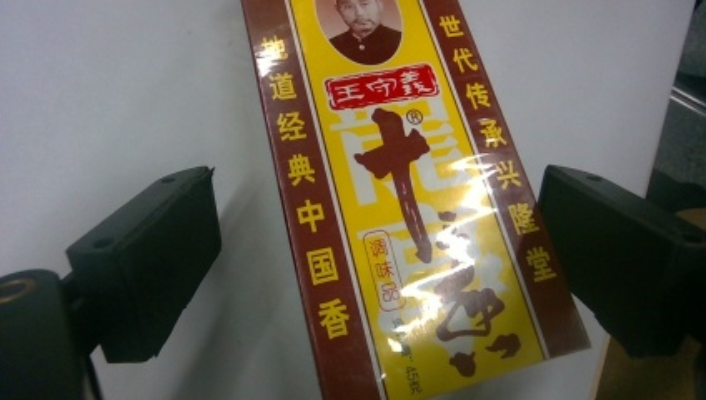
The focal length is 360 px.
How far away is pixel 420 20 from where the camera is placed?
3.87 inches

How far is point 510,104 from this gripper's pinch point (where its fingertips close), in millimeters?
60

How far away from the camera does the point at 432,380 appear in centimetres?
7.3

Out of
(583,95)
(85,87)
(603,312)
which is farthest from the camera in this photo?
(583,95)

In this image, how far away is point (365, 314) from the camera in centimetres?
7.5

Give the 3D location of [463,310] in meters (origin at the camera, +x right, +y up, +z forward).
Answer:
(0.024, -0.024, 0.078)

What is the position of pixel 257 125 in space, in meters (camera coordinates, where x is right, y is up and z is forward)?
(-0.029, 0.022, 0.110)

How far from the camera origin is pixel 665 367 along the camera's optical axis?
0.130 m

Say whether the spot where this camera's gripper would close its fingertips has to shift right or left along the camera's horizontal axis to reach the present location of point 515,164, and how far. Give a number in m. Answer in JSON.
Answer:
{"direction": "right", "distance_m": 0.029}

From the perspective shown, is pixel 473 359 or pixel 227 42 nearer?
pixel 473 359

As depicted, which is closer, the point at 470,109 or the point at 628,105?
the point at 470,109

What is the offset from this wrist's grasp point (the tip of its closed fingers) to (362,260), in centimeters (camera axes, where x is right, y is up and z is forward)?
(-0.8, -0.7, -3.4)

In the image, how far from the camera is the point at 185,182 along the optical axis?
76mm

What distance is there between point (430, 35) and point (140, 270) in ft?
0.289

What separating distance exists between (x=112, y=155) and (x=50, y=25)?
0.050 metres

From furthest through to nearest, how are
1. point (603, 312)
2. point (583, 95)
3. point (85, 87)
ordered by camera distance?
1. point (583, 95)
2. point (85, 87)
3. point (603, 312)

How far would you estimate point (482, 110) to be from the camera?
0.092 meters

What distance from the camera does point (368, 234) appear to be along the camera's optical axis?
0.080 metres

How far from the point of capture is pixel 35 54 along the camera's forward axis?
0.108 metres

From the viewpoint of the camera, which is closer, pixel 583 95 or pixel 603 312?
pixel 603 312

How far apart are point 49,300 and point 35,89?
0.294ft

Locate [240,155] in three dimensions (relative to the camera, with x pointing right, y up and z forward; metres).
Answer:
(-0.033, 0.013, 0.106)

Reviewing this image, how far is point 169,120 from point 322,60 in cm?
5.1

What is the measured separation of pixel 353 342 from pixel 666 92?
0.148 m

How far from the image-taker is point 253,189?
0.104 meters

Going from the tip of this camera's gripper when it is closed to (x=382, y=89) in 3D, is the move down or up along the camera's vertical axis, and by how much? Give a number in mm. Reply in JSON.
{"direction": "up", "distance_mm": 34}
